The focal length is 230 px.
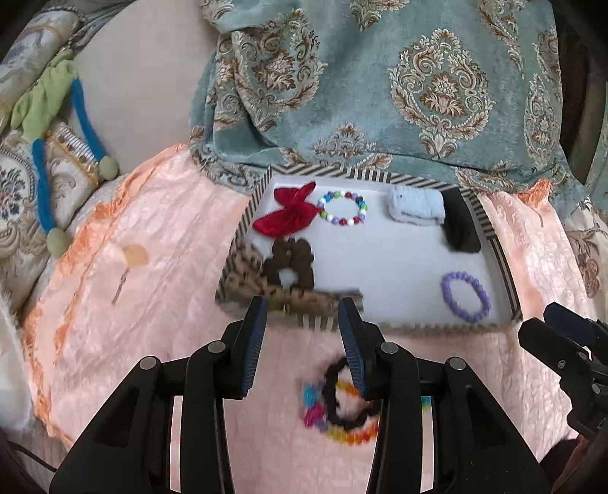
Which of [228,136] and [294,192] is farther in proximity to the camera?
[228,136]

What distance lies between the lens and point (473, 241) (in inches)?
9.74

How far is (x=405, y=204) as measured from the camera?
0.903 ft

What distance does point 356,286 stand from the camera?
0.242 m

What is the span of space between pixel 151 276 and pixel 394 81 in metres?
0.479

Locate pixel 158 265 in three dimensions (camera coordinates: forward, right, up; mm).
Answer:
(274, -191, -23)

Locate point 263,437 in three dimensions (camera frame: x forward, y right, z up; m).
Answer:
(0.149, -0.031, -0.159)

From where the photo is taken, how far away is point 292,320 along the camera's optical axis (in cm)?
19.9

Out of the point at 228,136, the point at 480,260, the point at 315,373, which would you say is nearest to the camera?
the point at 315,373

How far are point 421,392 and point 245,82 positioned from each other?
0.418m

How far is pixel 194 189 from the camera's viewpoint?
368 mm

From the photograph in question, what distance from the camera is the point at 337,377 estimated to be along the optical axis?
177 millimetres

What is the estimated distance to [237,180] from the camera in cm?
37.2

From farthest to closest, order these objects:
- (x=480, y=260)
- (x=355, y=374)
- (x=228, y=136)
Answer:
(x=228, y=136)
(x=480, y=260)
(x=355, y=374)

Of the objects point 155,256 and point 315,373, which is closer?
point 315,373

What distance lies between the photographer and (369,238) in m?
0.283

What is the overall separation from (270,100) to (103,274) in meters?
0.400

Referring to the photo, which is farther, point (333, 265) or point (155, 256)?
point (155, 256)

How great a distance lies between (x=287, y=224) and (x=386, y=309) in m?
0.146

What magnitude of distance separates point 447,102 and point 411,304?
0.358m

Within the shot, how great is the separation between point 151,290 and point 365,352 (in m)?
0.274

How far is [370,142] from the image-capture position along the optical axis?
1.168 ft

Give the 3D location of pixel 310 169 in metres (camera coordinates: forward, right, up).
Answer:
(0.331, 0.014, 0.117)
